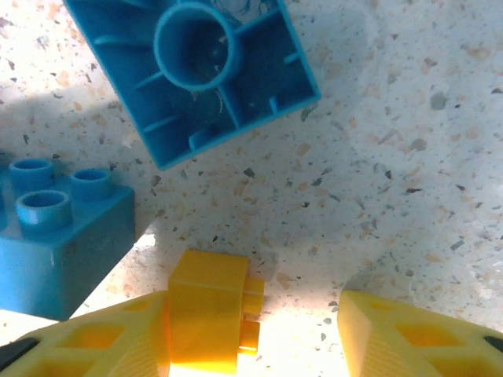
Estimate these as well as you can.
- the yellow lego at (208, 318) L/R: Left.
